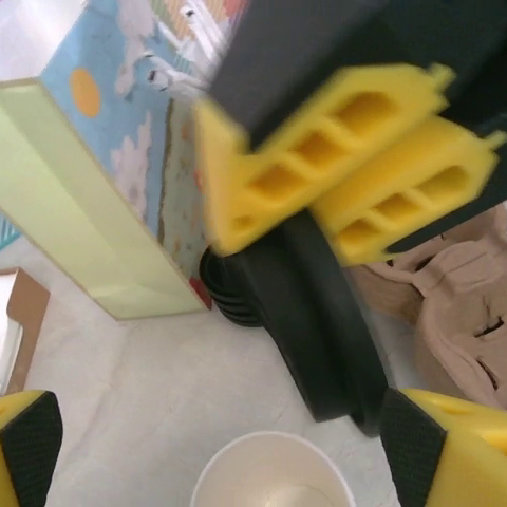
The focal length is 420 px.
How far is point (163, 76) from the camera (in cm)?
34.6
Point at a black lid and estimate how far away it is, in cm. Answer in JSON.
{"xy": [318, 317], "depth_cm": 10.4}
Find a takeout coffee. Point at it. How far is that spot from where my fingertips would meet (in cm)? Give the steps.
Where the fingertips would meet: at (220, 411), depth ≈ 9.3 cm
Takeout coffee: at (244, 481), depth ≈ 26.8 cm
Forward = object depth - fingertip depth = 26.8 - 9.3 = 17.5 cm
Right of the fingertips ≈ 1.7 cm
Down from the fingertips ≈ 11.2 cm
Total distance = √(forward² + right² + down²) = √(17.5² + 1.7² + 11.2²) = 20.8 cm
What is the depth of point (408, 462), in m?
0.08
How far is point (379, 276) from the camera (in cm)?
28.7
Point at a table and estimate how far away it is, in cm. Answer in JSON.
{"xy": [149, 380], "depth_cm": 40.0}
